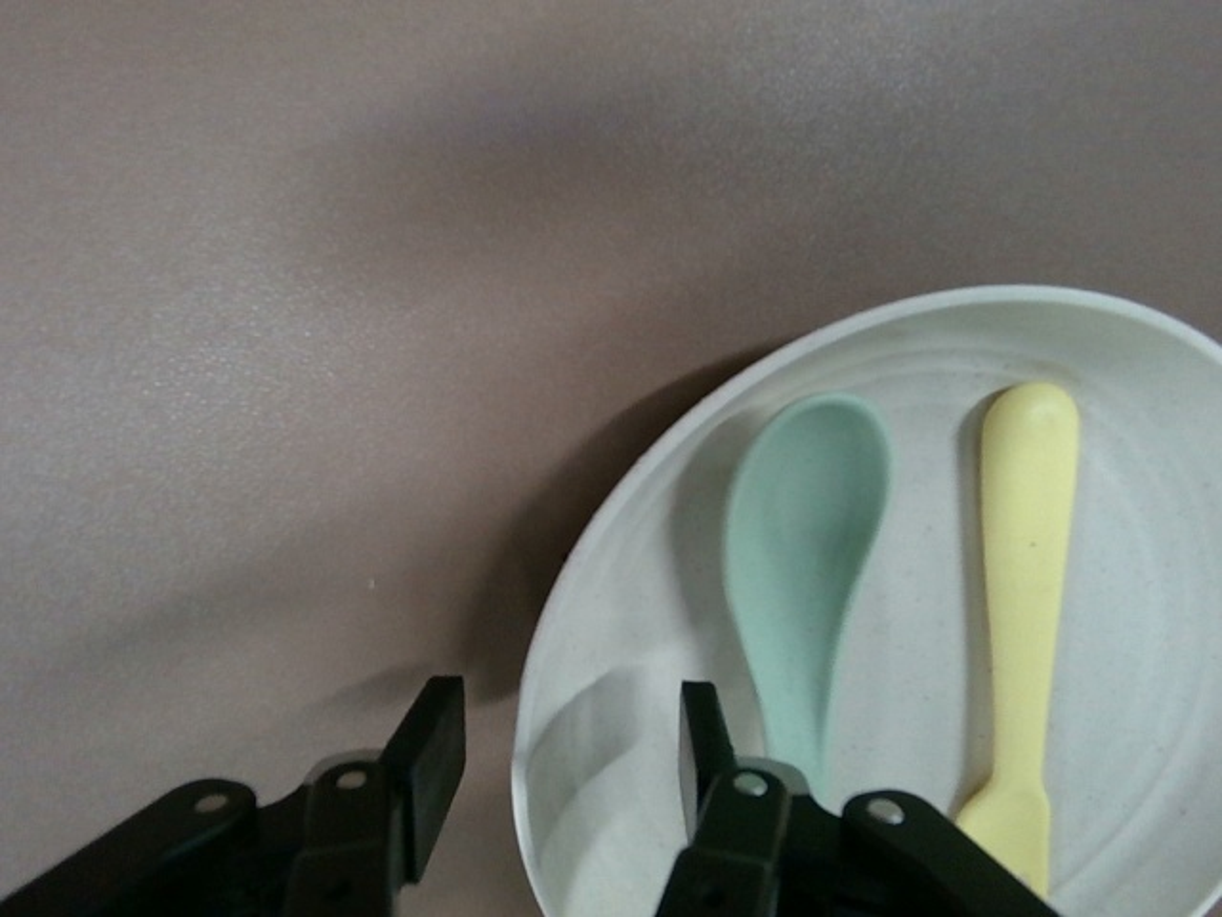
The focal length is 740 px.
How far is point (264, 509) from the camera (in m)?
0.154
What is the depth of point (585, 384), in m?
0.158
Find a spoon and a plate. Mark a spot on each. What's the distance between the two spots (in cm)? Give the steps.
Spoon: at (808, 488), depth ≈ 16.2 cm
Plate: at (634, 621), depth ≈ 17.4 cm
Offset in the image plane ≈ 4.9 cm
Depth offset = 17.4 − 16.2 = 1.2 cm
Straight-line distance = √(offset in the image plane² + depth offset²) = √(4.9² + 1.2²) = 5.0 cm
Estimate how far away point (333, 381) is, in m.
0.150
